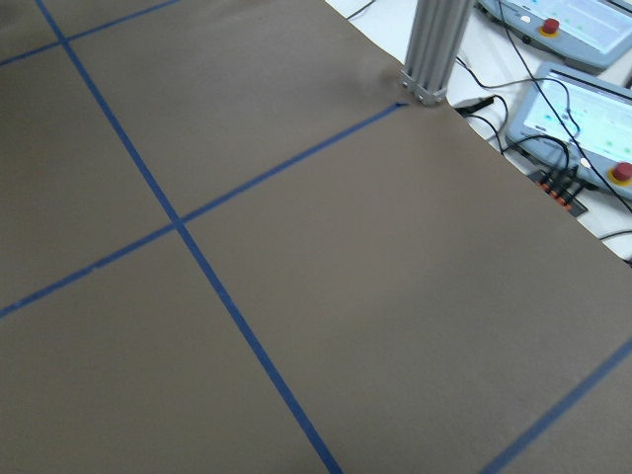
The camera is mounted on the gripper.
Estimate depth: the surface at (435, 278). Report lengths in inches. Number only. 20.0
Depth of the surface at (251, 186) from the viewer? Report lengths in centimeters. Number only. 56.9
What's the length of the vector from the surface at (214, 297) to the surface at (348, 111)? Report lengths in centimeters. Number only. 32.1
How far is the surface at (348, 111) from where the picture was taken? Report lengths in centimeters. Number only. 63.7
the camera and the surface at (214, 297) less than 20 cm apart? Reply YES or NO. NO.
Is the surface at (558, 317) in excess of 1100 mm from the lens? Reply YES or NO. NO.
